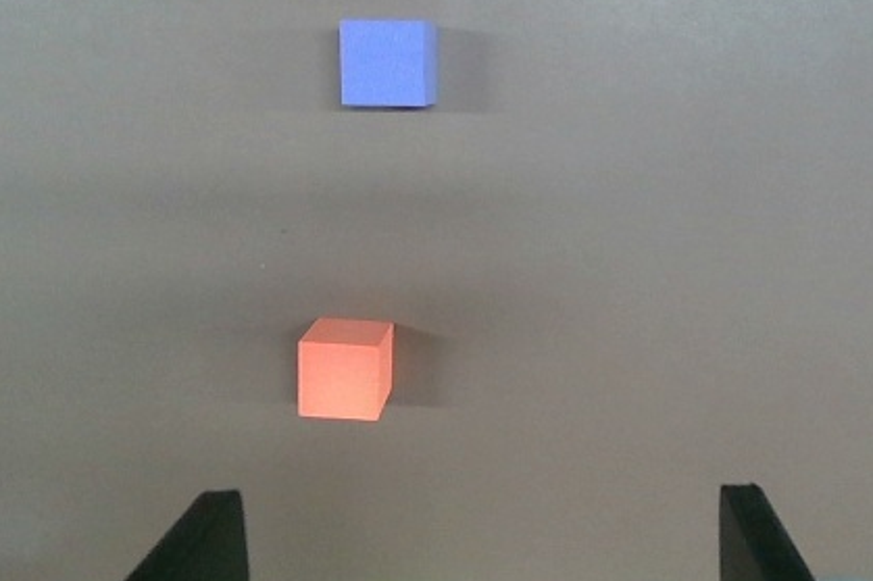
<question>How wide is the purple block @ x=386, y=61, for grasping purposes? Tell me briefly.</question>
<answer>Looks like 0.069 meters.</answer>
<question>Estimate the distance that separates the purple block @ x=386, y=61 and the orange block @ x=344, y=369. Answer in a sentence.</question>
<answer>I'd say 0.234 meters.</answer>
